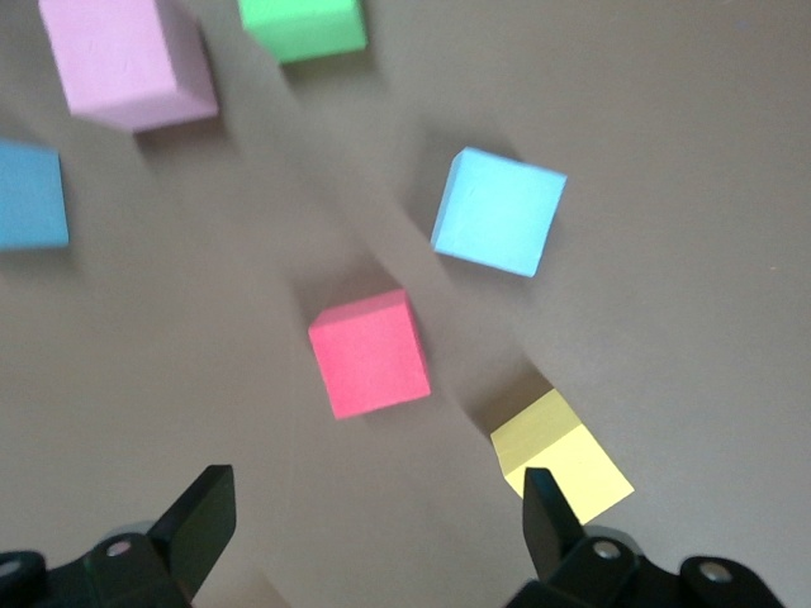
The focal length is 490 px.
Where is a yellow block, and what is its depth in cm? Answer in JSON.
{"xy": [545, 437], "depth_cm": 31.7}
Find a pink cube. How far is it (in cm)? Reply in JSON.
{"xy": [131, 56], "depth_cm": 26.5}
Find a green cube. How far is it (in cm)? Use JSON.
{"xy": [299, 31], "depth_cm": 27.6}
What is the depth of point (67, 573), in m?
0.10
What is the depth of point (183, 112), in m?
0.31
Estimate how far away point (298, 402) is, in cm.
36.7
